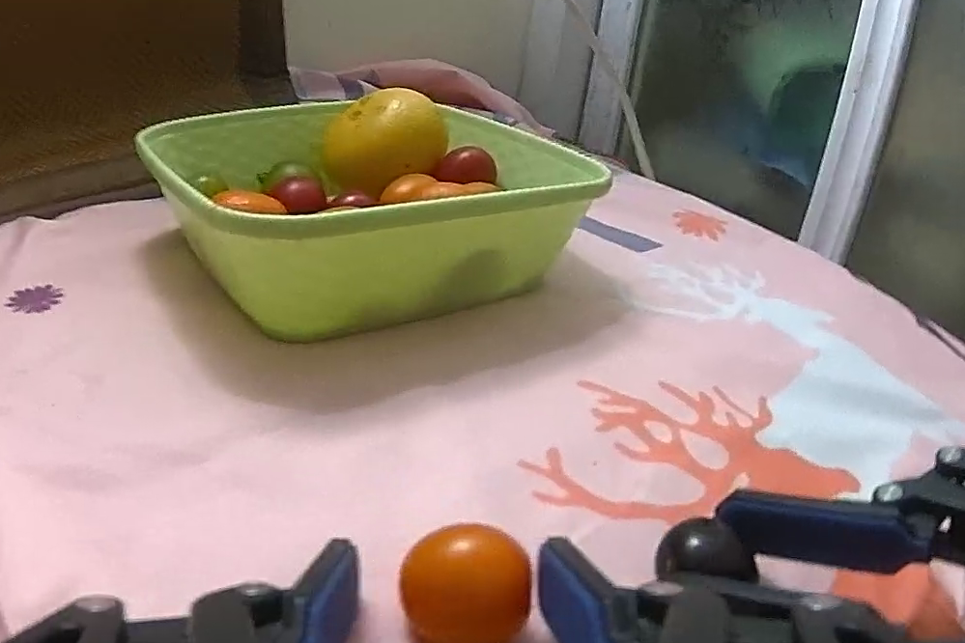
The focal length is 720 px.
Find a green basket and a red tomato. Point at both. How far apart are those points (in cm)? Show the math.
Green basket: pixel (315, 276), depth: about 22.4 cm
Red tomato: pixel (460, 167), depth: about 32.6 cm
Offset across the image: about 8.2 cm
Depth offset = 32.6 - 22.4 = 10.2 cm
Distance = sqrt(offset across the image^2 + depth offset^2) = sqrt(8.2^2 + 10.2^2) = 13.1 cm
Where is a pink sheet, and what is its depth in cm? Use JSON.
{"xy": [19, 419], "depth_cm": 19.4}
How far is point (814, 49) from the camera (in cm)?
46.4
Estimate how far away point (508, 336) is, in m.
0.266
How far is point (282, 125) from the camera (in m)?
0.344
